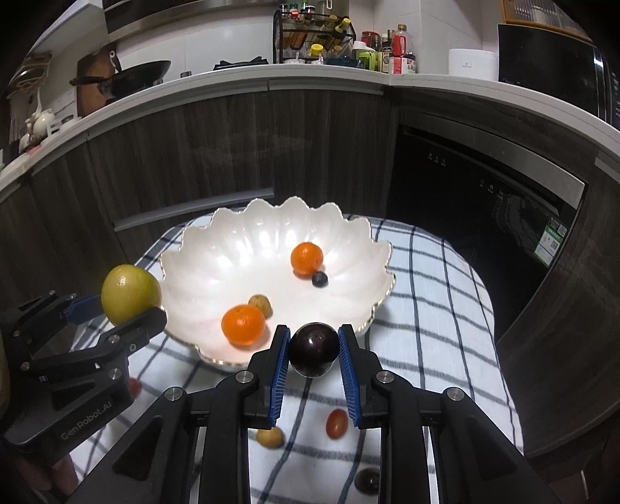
- How much is the width of the dark plum seen at column 313, row 351?
A: 2.3 centimetres B: 0.3 centimetres C: 0.6 centimetres D: 1.2 centimetres
- A
- Estimate the real-world distance between the dark plum seen at column 313, row 351 and the blueberry seen at column 320, row 280.
A: 10.7 centimetres B: 20.5 centimetres C: 2.9 centimetres D: 5.6 centimetres
- B
- Which object, the small tan fruit seen at column 259, row 306 or the blueberry seen at column 320, row 280, has more distance to the camera?
A: the small tan fruit B: the blueberry
- B
